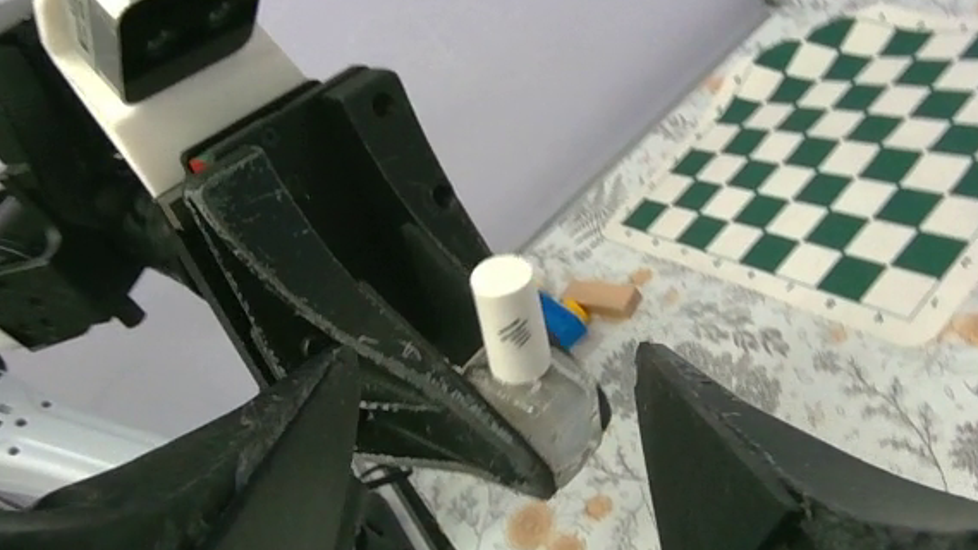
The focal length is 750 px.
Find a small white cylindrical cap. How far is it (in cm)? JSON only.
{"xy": [504, 279], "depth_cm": 17.6}
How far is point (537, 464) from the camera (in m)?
0.196
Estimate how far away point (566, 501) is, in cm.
54.3
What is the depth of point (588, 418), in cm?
20.2
